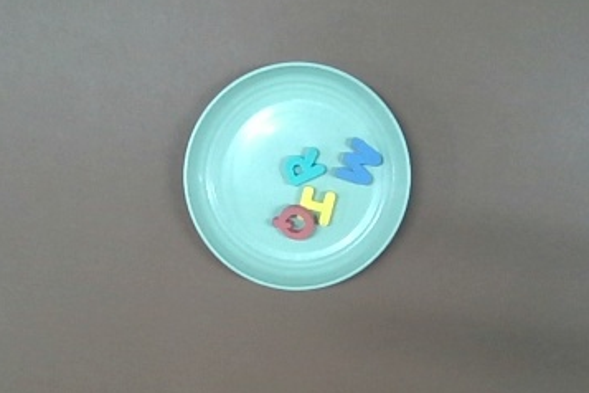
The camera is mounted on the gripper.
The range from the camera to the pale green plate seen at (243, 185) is five hundred eighty-six millimetres.
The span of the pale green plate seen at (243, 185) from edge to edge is two hundred millimetres.
